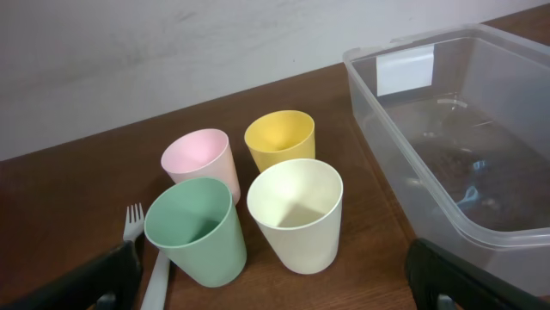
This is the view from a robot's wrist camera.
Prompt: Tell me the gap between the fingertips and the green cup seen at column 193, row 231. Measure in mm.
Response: 219 mm

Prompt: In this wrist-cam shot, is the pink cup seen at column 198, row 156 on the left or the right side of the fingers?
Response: left

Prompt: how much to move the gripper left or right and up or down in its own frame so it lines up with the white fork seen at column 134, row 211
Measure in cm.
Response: 19 cm left / 16 cm down

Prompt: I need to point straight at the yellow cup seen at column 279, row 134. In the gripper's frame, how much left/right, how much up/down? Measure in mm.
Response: 4 mm right / 54 mm down

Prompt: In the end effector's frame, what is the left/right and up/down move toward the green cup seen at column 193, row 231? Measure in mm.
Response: 86 mm left / 127 mm down

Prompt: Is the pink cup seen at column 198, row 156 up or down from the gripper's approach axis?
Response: down

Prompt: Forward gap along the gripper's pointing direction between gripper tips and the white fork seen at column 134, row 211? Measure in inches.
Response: 9 in

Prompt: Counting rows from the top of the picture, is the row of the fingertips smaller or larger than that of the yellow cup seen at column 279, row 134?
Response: larger

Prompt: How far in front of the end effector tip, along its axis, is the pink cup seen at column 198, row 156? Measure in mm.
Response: 235 mm

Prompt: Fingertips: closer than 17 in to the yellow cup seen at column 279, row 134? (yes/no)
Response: yes

